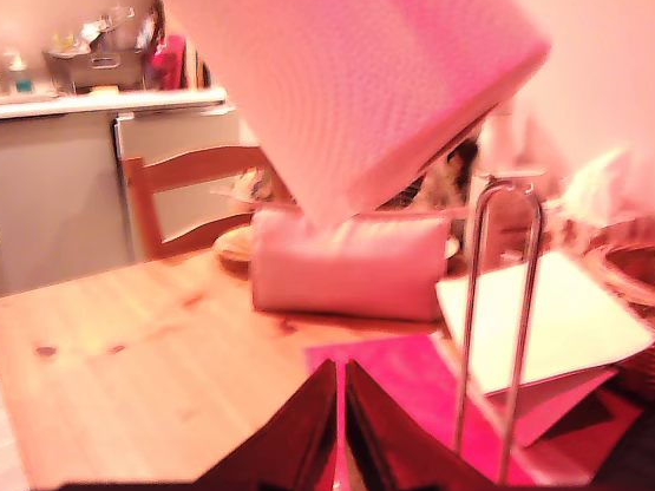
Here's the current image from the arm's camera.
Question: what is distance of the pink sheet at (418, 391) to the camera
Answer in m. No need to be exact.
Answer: 0.54 m.

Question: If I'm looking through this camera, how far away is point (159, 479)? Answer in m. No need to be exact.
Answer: 0.45 m.

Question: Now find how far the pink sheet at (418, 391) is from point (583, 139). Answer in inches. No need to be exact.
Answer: 18 in.

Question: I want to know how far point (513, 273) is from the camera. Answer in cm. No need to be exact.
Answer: 63 cm.

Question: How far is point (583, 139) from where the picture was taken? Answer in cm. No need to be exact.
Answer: 76 cm.

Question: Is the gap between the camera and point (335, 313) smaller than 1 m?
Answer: Yes.

